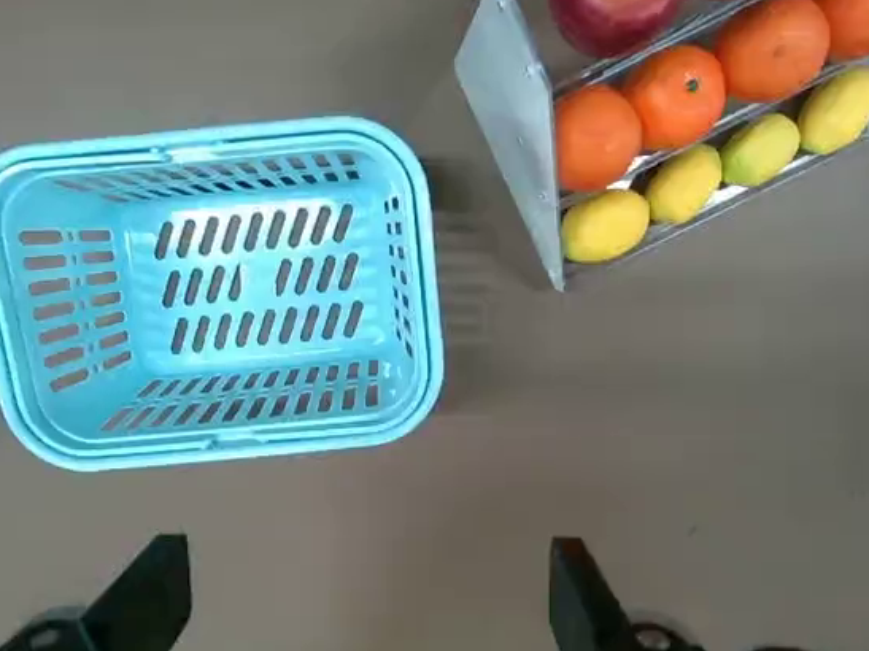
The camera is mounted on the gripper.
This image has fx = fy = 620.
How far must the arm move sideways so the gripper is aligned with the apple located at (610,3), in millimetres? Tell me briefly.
Something like 117 millimeters right.
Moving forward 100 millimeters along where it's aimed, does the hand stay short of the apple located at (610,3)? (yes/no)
yes
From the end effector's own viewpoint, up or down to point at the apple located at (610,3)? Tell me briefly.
Up, toward the apple located at (610,3).
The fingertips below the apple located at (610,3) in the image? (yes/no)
Yes.
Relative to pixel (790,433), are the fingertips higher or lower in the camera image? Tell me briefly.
The fingertips are lower in the camera image.
